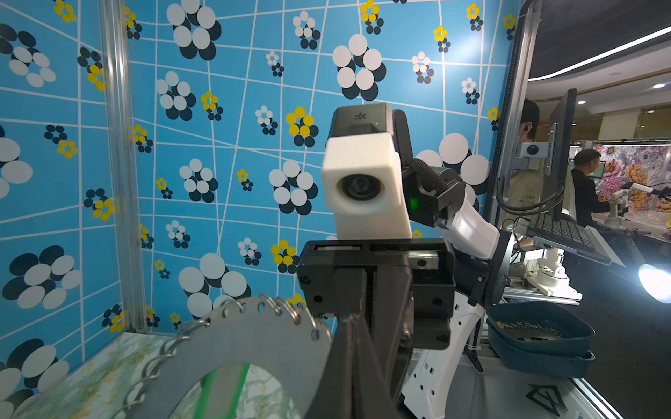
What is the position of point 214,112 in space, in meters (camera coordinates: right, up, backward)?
(-0.361, 0.204, -0.622)

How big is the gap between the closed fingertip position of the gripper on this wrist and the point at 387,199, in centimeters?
6.1

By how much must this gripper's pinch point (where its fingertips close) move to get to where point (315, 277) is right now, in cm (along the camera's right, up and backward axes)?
(-2.3, -0.2, -6.3)

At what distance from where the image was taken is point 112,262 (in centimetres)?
63.7

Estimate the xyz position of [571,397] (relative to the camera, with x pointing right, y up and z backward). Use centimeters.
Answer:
(55.8, -48.3, -59.1)

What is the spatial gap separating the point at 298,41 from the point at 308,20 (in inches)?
1.96

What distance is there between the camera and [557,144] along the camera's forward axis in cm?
47.9

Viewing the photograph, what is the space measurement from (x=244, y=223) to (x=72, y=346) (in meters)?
0.465

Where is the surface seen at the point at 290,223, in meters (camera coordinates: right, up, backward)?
(-0.170, -0.077, -0.677)

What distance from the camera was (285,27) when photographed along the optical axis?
0.585 m

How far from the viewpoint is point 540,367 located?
0.637m

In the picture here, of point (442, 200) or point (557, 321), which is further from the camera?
point (557, 321)

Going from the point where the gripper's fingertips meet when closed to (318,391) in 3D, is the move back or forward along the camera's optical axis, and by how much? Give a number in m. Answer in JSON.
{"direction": "back", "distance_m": 0.034}

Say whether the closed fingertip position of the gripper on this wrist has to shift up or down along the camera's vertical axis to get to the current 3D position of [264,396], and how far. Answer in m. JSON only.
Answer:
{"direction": "down", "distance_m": 0.380}

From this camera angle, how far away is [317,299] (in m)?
0.163

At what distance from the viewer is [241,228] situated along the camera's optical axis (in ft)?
2.228

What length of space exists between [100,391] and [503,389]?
0.942m

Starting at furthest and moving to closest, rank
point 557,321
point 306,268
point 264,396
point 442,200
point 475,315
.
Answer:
point 557,321
point 264,396
point 475,315
point 442,200
point 306,268

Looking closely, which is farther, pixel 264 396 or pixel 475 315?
pixel 264 396

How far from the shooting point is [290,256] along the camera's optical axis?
69.4cm

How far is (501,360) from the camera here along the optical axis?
2.253ft

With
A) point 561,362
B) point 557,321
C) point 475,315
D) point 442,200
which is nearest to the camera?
point 442,200

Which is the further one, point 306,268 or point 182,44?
point 182,44

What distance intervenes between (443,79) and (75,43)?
85.0cm

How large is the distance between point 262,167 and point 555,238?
2.501 ft

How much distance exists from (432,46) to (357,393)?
694 millimetres

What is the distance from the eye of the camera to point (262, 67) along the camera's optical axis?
1.973 ft
